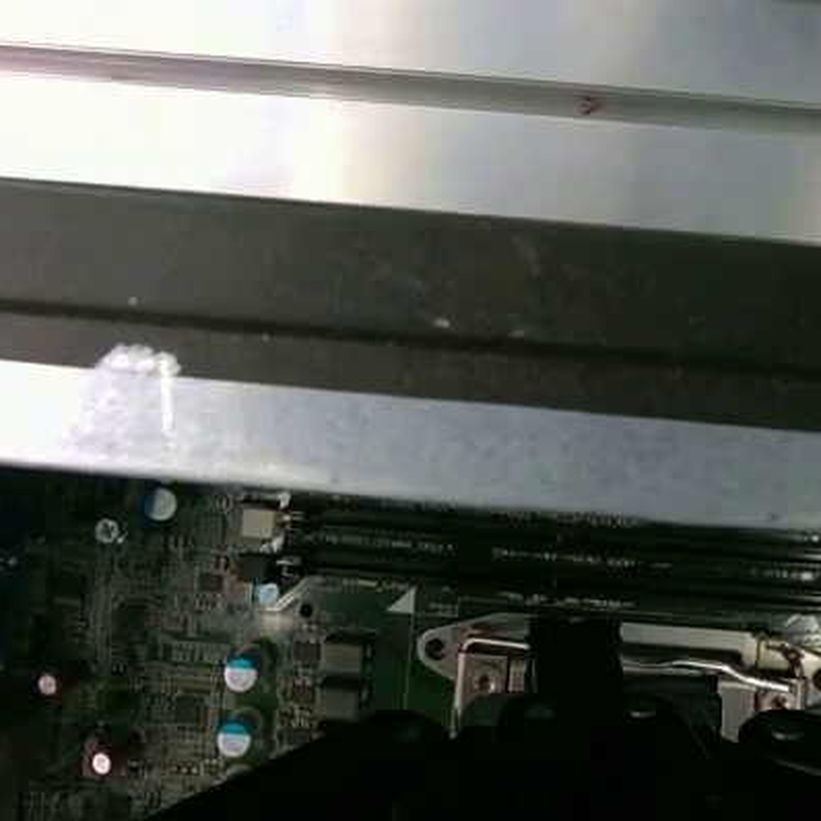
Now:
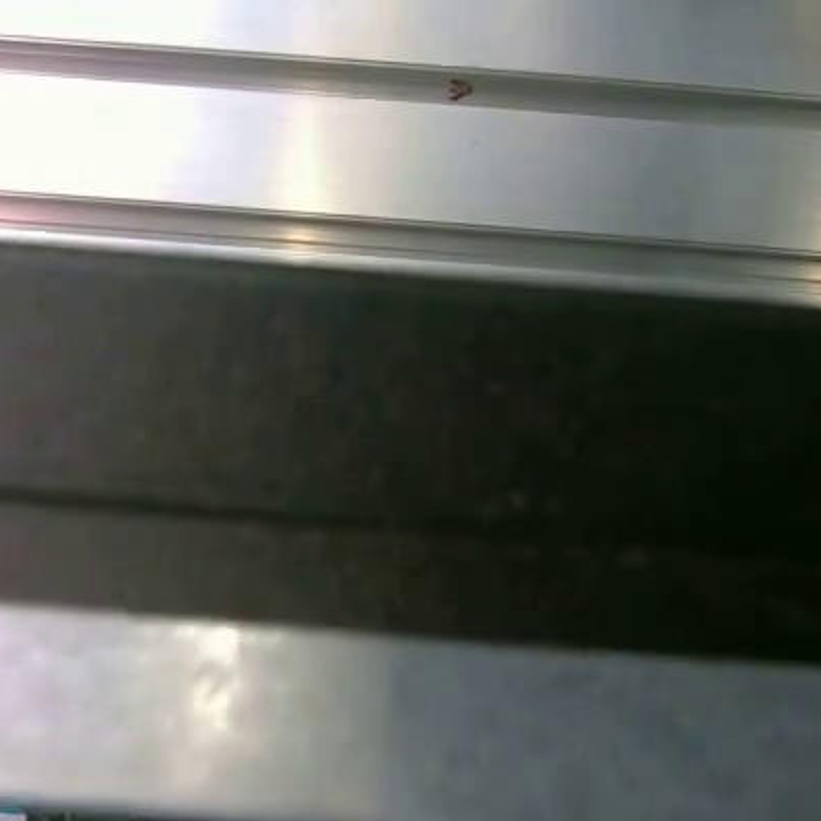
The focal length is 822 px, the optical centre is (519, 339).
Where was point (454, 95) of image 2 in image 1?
[586, 110]
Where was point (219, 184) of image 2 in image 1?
[381, 189]
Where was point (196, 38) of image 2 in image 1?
[359, 57]
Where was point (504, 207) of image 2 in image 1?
[636, 212]
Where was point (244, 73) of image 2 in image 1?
[401, 89]
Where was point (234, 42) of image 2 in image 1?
[393, 61]
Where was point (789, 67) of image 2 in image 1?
out of view
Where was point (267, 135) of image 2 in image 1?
[423, 145]
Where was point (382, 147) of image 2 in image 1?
[526, 157]
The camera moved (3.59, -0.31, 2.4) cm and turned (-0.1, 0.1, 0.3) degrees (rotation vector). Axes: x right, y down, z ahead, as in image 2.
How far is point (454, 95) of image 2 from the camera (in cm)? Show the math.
Match in image 1: (586, 110)
Lens distortion: small
Without the rotation = (586, 110) rotated by (0.1, -0.1, -0.3) degrees = (583, 108)
Shift in x = 583 - 454 = 129 px
Pixels from centre = 583 - 519 = 64 px
Depth = (focal length * move right - pixels from centre * move ahead) / shift = (822 * 3.59 - 64 * 2.4) / 129 = (2950.98 - 153.6) / 129 = 2797.38 / 129 = 21.7 cm
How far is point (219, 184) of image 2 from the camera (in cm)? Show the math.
Match in image 1: (381, 189)
Lens distortion: small
Without the rotation = (381, 189) rotated by (0.1, -0.1, -0.3) degrees = (379, 188)
Shift in x = 379 - 219 = 160 px
Pixels from centre = 379 - 519 = -140 px
Depth = (focal length * move right - pixels from centre * move ahead) / shift = (822 * 3.59 - (-140) * 2.4) / 160 = (2950.98 - (-336)) / 160 = 3286.98 / 160 = 20.5 cm
